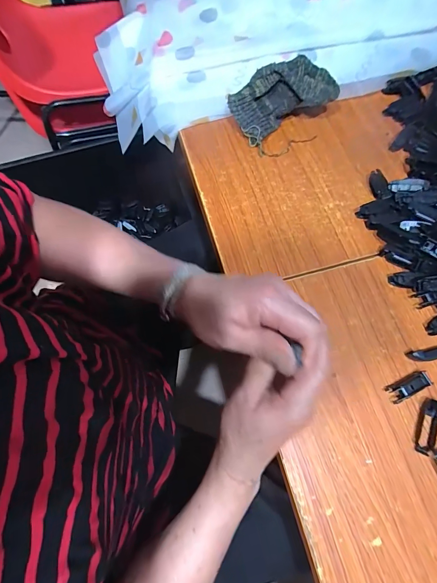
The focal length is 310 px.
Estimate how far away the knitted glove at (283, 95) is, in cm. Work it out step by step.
Opposite edges: (238, 126), (328, 71)
Physical span ≈ 15.0 cm
Span in the image = sqrt((328 - 238)^2 + (126 - 71)^2) = 105 px
Depth = focal length * physical span / span in the image = 310 * 15.0 / 105 = 44.3 cm
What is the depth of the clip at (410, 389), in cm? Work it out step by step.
Opposite edges: (391, 397), (429, 377)
Physical span ≈ 4.6 cm
Span in the image = sqrt((429 - 391)^2 + (397 - 377)^2) = 43 px
Depth = focal length * physical span / span in the image = 310 * 4.6 / 43 = 33.2 cm
